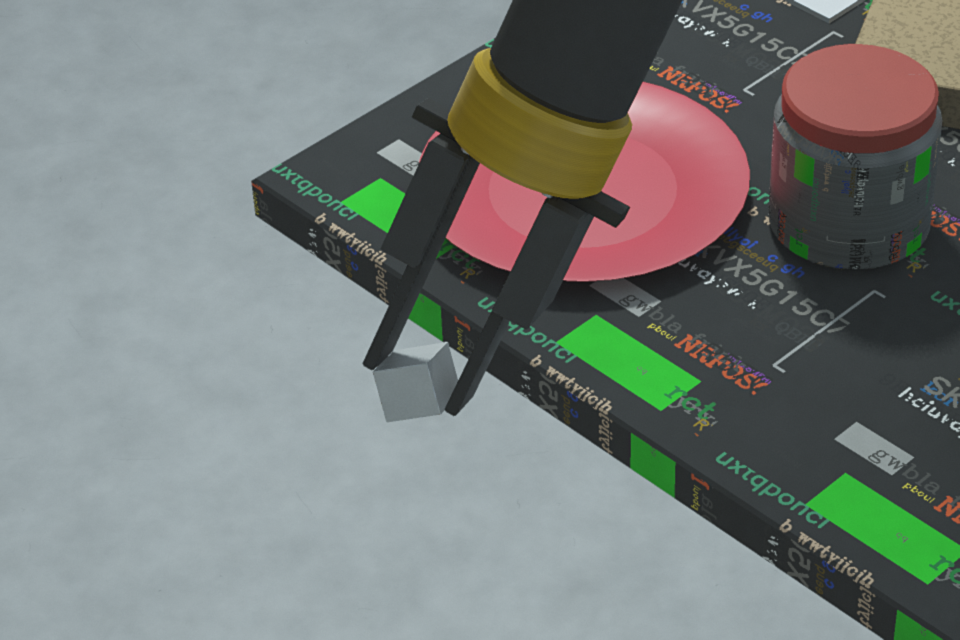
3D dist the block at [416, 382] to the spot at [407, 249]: 0.06 meters.
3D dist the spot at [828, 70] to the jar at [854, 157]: 0.06 meters.
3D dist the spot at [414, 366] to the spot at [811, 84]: 0.43 meters.
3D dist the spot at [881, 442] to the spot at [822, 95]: 0.19 meters.
